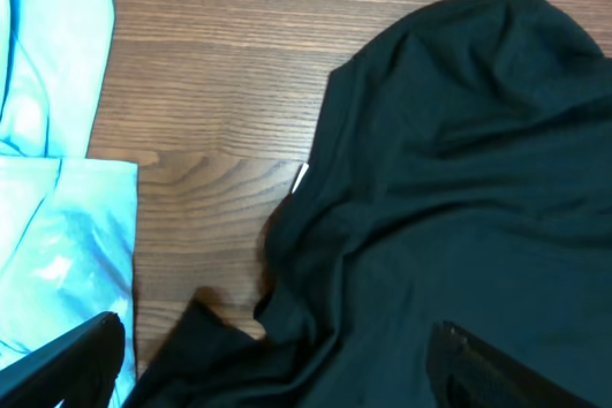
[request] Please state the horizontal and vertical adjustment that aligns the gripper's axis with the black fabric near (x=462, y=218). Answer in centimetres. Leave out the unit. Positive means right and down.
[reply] 15.4, 7.7
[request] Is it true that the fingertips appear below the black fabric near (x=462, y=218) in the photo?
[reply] yes
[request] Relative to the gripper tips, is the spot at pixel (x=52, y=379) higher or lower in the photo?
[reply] lower
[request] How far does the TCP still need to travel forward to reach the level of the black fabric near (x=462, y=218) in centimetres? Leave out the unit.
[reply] 20.3
